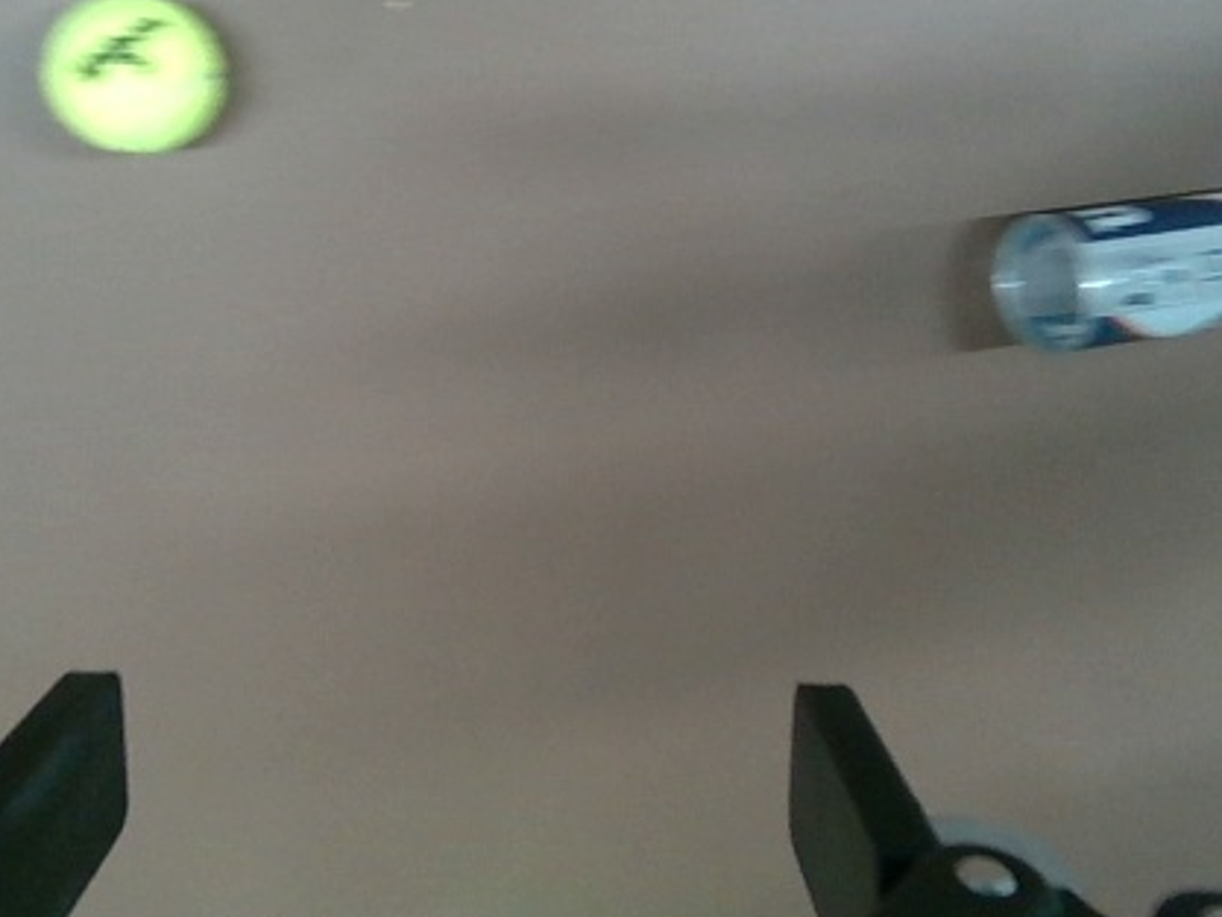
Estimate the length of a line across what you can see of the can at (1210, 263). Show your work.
True span ~ 7.0 cm
Opposite edges: (1201, 193), (1219, 324)
Span in the image = sqrt((1219 - 1201)**2 + (324 - 193)**2) = 132 px
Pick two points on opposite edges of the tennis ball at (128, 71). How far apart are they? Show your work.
True span ~ 7.5 cm
Opposite edges: (42, 71), (227, 71)
Span in the image = 227 - 42 = 185 px
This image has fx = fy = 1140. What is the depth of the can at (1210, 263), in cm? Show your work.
Depth = focal length * true span / span in the image = 1140 * 7.0 / 132 = 60.5 cm
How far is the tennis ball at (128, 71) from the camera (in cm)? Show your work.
Depth = focal length * true span / span in the image = 1140 * 7.5 / 185 = 46.2 cm
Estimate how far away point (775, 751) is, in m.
0.68
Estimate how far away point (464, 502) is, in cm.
60.7
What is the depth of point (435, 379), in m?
0.59
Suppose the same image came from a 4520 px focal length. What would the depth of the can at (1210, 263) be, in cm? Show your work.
Depth = focal length * true span / span in the image = 4520 * 7.0 / 132 = 239.7 cm
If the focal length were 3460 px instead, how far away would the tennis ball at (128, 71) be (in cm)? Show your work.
Depth = focal length * true span / span in the image = 3460 * 7.5 / 185 = 140.3 cm
